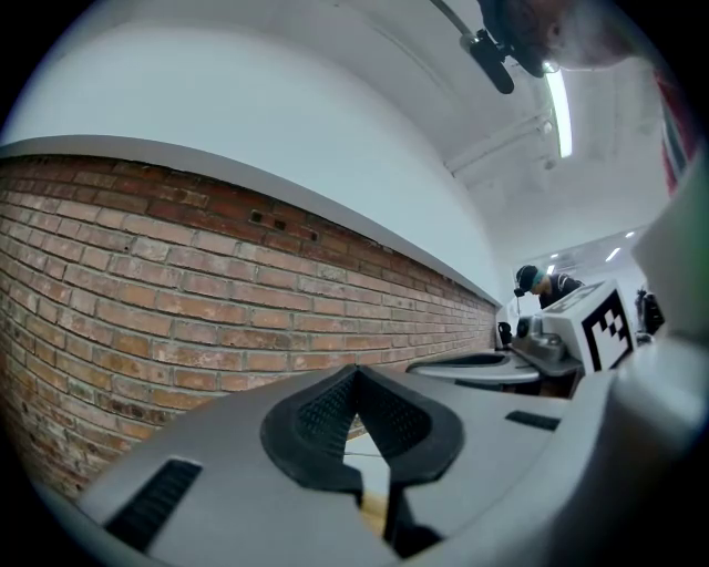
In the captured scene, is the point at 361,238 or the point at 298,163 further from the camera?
the point at 361,238

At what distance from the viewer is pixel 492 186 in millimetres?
2006

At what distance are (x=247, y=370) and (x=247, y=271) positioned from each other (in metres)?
0.265

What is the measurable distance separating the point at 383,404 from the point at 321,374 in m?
0.039

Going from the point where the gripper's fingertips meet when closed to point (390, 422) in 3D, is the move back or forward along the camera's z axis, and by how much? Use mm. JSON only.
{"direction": "back", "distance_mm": 44}

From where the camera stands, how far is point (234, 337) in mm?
365

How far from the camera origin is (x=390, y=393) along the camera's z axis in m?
0.069

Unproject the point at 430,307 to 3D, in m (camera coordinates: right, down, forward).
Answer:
(0.453, 0.140, 0.942)

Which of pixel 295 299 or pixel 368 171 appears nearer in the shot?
pixel 295 299

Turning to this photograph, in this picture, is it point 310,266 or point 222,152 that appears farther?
point 310,266

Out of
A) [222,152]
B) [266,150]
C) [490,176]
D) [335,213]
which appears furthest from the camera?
[490,176]

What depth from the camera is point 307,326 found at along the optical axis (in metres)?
0.492

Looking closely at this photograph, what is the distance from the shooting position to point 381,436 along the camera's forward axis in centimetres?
7.1

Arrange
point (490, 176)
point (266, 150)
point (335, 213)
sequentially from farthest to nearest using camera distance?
1. point (490, 176)
2. point (335, 213)
3. point (266, 150)

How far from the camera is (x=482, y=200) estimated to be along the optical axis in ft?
7.610

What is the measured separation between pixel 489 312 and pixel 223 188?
2.880m

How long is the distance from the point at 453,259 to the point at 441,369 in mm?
1049

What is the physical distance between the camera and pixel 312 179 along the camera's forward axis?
43.2 cm

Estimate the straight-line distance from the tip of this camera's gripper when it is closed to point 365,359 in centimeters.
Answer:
53.4

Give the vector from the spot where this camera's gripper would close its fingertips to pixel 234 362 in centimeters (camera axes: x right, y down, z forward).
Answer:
(-31.3, 14.8, 24.1)

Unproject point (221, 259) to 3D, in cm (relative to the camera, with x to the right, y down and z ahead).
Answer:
(-35.8, -6.5, 37.9)

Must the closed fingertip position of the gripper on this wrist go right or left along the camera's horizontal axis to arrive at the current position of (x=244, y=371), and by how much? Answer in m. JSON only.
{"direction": "left", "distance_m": 0.293}

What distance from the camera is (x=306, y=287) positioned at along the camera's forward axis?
1.692 feet

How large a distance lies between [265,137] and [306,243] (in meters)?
0.352

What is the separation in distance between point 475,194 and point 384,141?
2427 millimetres

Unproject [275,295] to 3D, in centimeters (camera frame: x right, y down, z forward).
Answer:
(-22.6, 3.2, 45.3)

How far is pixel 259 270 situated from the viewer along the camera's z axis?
439 mm
